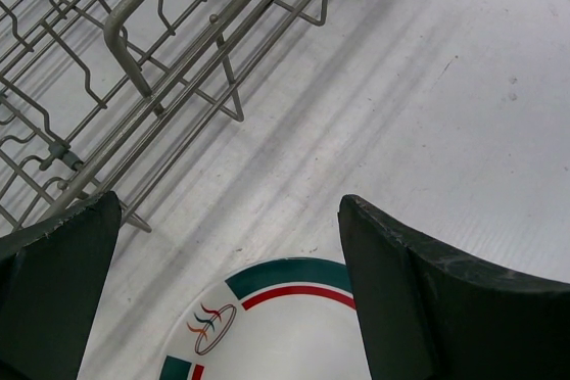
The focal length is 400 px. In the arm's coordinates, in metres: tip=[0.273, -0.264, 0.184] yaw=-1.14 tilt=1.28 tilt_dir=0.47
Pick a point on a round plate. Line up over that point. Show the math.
Round plate: pixel (273, 332)
Spot straight below the gripper: (260, 260)
Error right in the image ~ 0.007 m
Error up in the image ~ -0.048 m
Image right, in the arm's axes = (cos(yaw), sin(yaw)) = (cos(-1.14), sin(-1.14)) = (0.418, -0.909)
Image up, in the arm's axes = (-sin(yaw), cos(yaw)) = (0.909, 0.418)
Move = error right * image right + error up * image up = 0.007 * (0.418, -0.909) + (-0.048) * (0.909, 0.418) = (-0.041, -0.026) m
New position = tip + move = (0.273, -0.264) + (-0.041, -0.026) = (0.232, -0.290) m
Length of the move = sqrt((-0.041)**2 + (-0.026)**2) = 0.049 m
Lined up before the move (within 0.02 m)? 0.049 >= 0.02, so no
